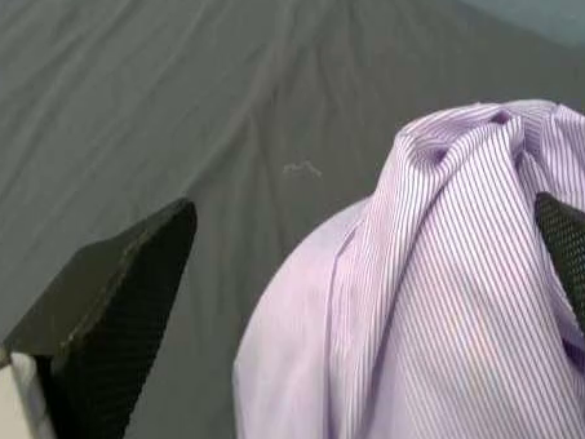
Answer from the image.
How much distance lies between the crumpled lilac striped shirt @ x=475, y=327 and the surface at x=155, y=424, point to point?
About 10in.
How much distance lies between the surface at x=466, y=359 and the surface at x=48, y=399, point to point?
About 5in.
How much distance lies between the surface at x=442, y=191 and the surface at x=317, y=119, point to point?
About 11in.
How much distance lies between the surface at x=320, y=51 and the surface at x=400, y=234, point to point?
About 14in.
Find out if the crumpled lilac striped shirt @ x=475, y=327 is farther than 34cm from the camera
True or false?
False.
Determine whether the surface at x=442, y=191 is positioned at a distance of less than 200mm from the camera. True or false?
True.
